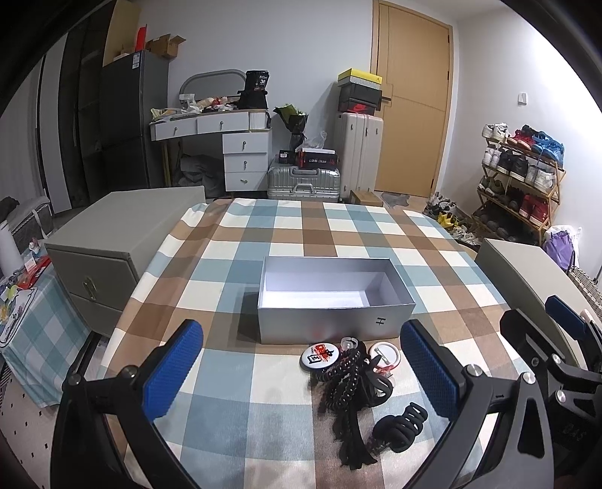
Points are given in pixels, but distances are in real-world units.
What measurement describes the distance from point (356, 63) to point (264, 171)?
4.352 feet

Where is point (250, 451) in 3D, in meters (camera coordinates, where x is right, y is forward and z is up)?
(-0.047, 0.154, -0.179)

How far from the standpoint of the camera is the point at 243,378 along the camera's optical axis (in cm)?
22.2

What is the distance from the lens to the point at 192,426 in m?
0.164

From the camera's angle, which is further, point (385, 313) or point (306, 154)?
point (306, 154)

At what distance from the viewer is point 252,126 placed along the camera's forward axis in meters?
1.427

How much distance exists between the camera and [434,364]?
0.071m

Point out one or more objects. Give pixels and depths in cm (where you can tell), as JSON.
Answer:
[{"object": "white ring badge", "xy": [385, 357]}, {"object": "black bead bracelet", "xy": [344, 372]}, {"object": "door", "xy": [410, 98], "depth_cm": 163.7}, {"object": "empty silver box", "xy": [331, 301], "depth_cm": 32.9}, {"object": "drawer desk", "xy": [226, 147], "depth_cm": 148.0}, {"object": "shoe rack", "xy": [523, 181]}]

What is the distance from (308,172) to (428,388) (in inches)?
56.96

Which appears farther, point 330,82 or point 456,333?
point 330,82

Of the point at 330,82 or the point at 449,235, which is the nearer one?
the point at 449,235

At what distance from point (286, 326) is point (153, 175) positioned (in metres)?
1.958

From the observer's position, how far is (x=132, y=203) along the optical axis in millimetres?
507

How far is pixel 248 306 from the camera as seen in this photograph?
313 millimetres

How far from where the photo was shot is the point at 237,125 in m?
1.382

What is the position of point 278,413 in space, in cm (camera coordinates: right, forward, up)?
(-2.3, 19.2, -15.5)

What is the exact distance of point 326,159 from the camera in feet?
4.501

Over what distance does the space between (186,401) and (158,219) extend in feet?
1.262
